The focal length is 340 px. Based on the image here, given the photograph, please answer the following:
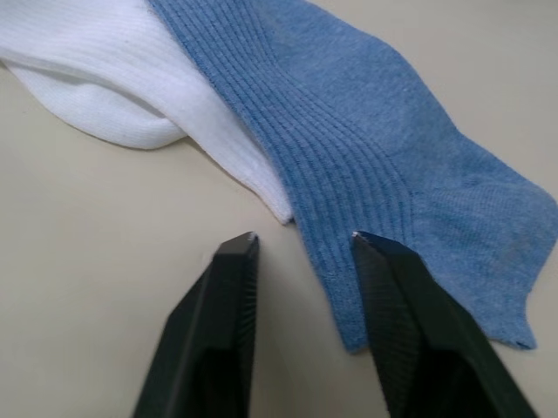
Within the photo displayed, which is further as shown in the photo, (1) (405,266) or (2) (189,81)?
(2) (189,81)

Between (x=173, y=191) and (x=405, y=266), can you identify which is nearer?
(x=405, y=266)

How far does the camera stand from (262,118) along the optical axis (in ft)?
0.355

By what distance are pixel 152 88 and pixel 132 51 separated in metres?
0.017

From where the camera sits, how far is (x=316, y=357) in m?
0.090

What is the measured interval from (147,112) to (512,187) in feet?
0.426

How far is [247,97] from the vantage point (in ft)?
0.367

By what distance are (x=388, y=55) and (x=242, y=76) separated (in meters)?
0.066

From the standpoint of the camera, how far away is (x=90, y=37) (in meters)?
0.118

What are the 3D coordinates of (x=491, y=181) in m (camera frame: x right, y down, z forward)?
(0.078, -0.010, 0.122)

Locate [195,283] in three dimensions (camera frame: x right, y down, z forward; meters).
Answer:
(-0.018, 0.016, 0.075)

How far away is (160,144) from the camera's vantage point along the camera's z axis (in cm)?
11.1

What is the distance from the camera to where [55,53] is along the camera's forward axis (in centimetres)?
11.4

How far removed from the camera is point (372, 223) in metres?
0.105

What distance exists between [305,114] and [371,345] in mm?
73

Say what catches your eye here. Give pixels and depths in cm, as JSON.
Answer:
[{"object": "blue sock", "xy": [383, 165], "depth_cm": 11.0}, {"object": "white sock", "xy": [112, 75], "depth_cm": 11.4}]

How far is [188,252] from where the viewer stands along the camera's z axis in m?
0.097
